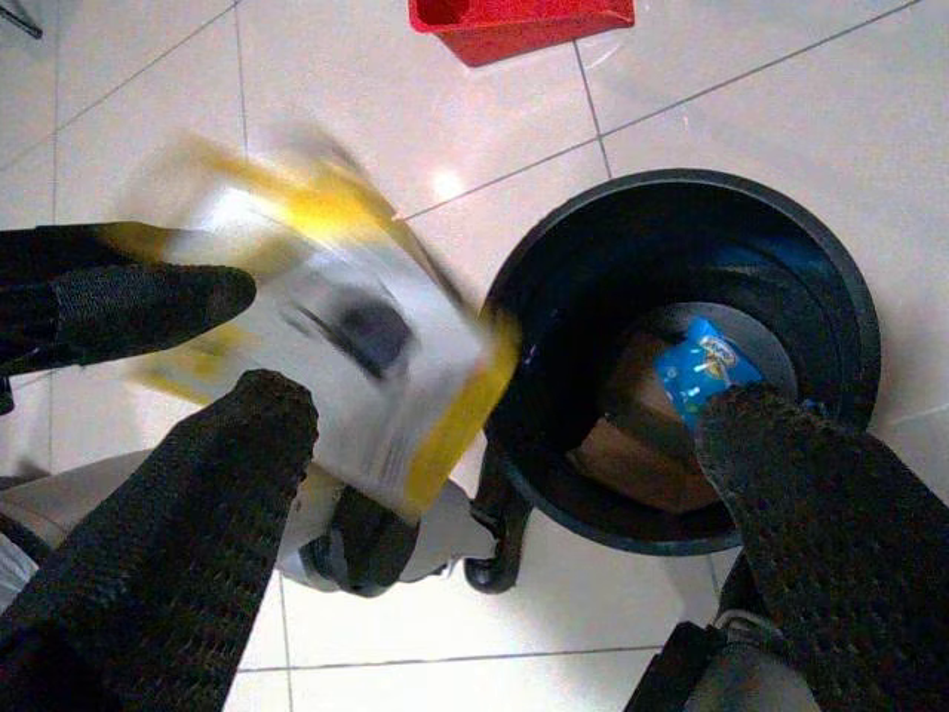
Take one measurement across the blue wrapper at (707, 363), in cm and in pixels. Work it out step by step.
True size ≈ 7.4 cm
Opposite edges: (667, 393), (731, 346)
Apparent size = √((731 − 667)² + (393 − 346)²) = 79 px
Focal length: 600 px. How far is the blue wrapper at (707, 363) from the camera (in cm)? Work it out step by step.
Depth = focal length × true size ÷ apparent size = 600 × 7.4 ÷ 79 = 56.2 cm
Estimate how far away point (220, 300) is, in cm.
20.2
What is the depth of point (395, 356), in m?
0.263
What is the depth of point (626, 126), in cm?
67.2
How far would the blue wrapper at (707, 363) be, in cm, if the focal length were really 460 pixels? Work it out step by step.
Depth = focal length × true size ÷ apparent size = 460 × 7.4 ÷ 79 = 43.1 cm
